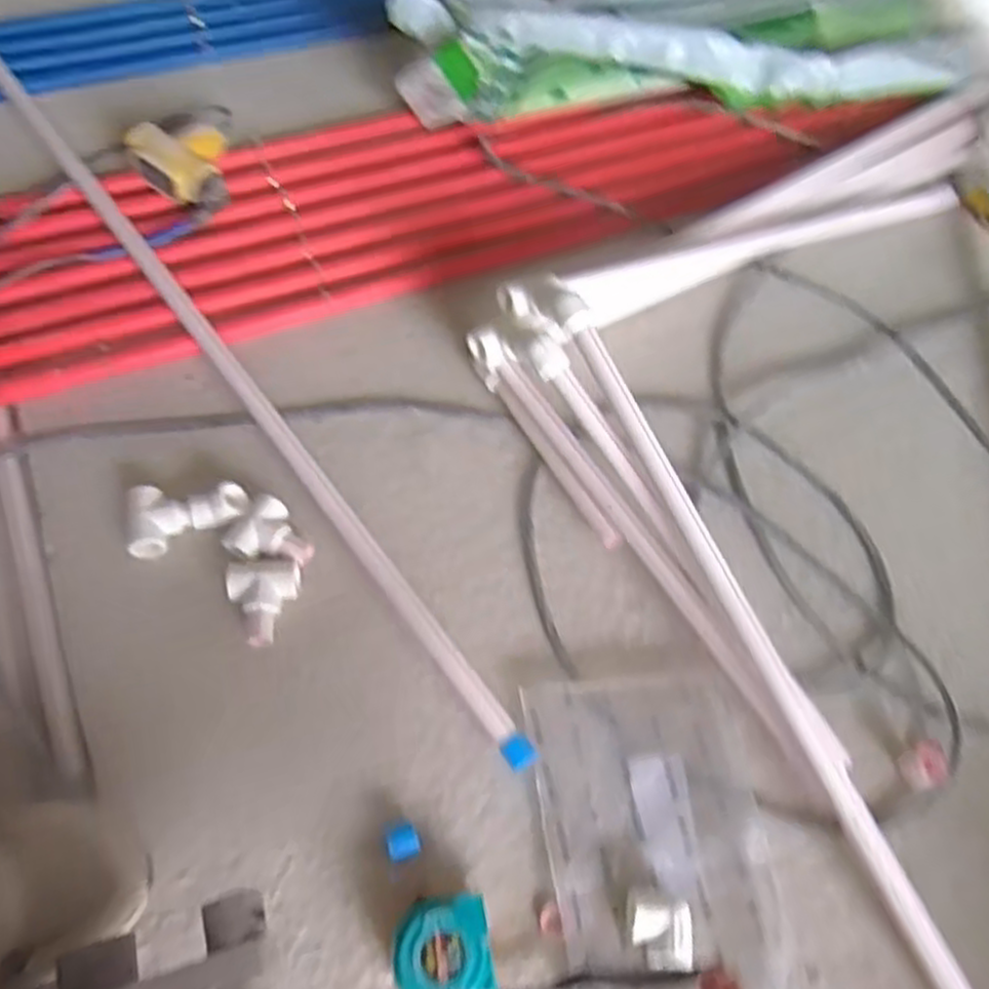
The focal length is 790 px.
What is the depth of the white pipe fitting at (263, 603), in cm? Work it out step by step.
Edges: (263, 559), (263, 646)
Real span ≈ 7.0 cm
Apparent span = 646 - 559 = 87 px
Distance = focal length * real span / apparent span = 790 * 7.0 / 87 = 63.6 cm
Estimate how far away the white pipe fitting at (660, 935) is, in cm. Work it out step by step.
Edges: (655, 890), (656, 970)
Real span ≈ 5.4 cm
Apparent span = sqrt((656 - 655)^2 + (970 - 890)^2) = 80 px
Distance = focal length * real span / apparent span = 790 * 5.4 / 80 = 53.3 cm
